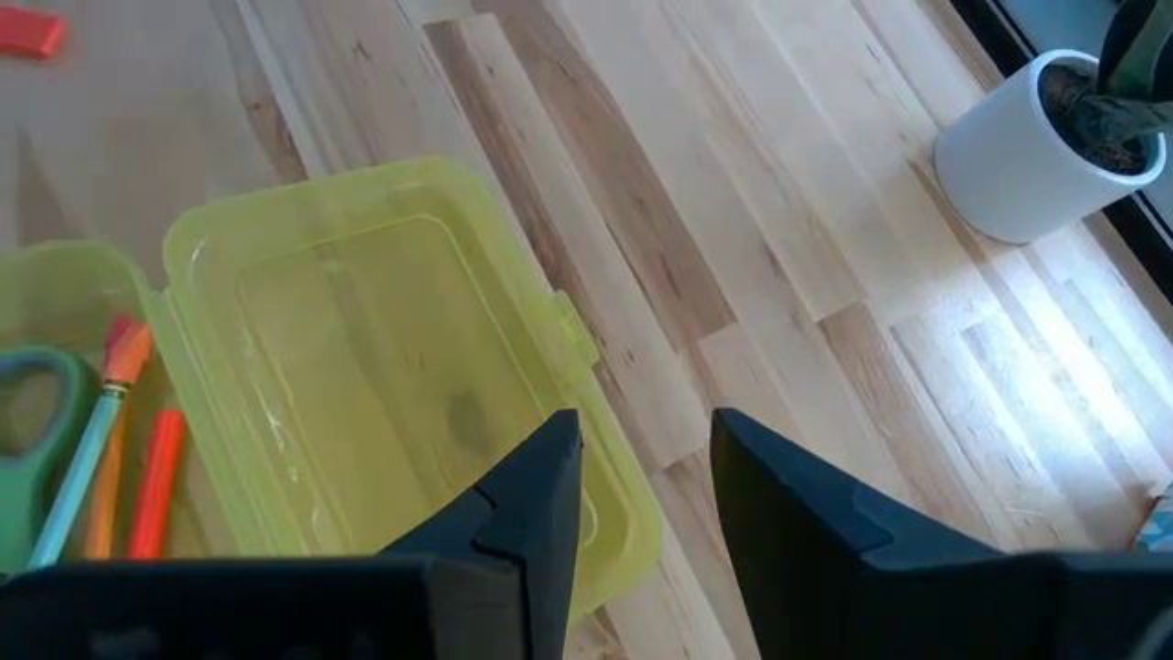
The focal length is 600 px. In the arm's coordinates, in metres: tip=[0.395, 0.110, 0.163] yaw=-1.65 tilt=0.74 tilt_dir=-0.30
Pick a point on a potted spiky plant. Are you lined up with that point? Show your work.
Potted spiky plant: pixel (1052, 149)
Where the gripper would land if it went straight down: (546, 504)
Error right in the picture ≈ 0.276 m
Error up in the picture ≈ 0.196 m
Picture right, in the arm's axes = (cos(yaw), sin(yaw)) = (cos(-1.65), sin(-1.65)) = (-0.079, -0.997)
Picture up, in the arm's axes = (-sin(yaw), cos(yaw)) = (0.997, -0.079)
Move = error right × picture right + error up × picture up = 0.276 × (-0.079, -0.997) + 0.196 × (0.997, -0.079) = (0.174, -0.291) m
New position = tip + move = (0.395, 0.110) + (0.174, -0.291) = (0.569, -0.181) m
Distance to move = √(0.174² + (-0.291)²) = 0.339 m
Lined up (within 0.02 m)? 0.339 ≥ 0.02, so no
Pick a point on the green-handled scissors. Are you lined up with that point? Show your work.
Green-handled scissors: pixel (26, 468)
Where the gripper would land if it went straight down: (546, 504)
Error right in the picture ≈ -0.197 m
Error up in the picture ≈ 0.007 m
Picture right, in the arm's axes = (cos(yaw), sin(yaw)) = (cos(-1.65), sin(-1.65)) = (-0.079, -0.997)
Picture up, in the arm's axes = (-sin(yaw), cos(yaw)) = (0.997, -0.079)
Move = error right × picture right + error up × picture up = -0.197 × (-0.079, -0.997) + 0.007 × (0.997, -0.079) = (0.023, 0.196) m
New position = tip + move = (0.395, 0.110) + (0.023, 0.196) = (0.418, 0.306) m
Distance to move = √(0.023² + 0.196²) = 0.197 m
Lined up (within 0.02 m)? 0.197 ≥ 0.02, so no
